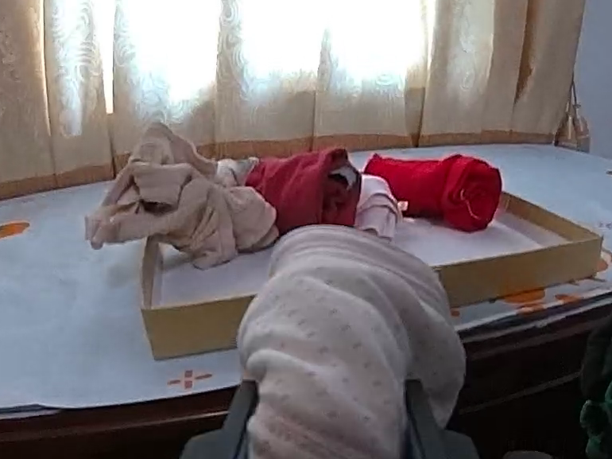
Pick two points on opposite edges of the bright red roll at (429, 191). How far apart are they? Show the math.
Real size ~ 5.0 cm
Edges: (423, 216), (439, 160)
Size in the image = sqrt((439 - 423)**2 + (216 - 160)**2) = 58 px
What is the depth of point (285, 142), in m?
0.713
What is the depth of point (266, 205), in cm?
34.8
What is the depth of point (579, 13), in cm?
72.2
